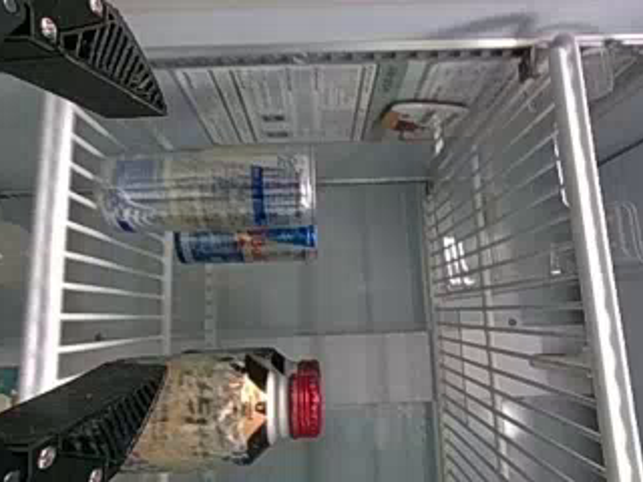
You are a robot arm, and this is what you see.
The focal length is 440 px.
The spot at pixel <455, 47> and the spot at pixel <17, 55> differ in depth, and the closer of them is the spot at pixel <17, 55>.
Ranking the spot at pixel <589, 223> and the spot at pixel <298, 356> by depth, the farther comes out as the spot at pixel <298, 356>.
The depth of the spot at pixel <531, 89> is 29.0 cm.
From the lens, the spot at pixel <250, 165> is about 26.6 cm away.
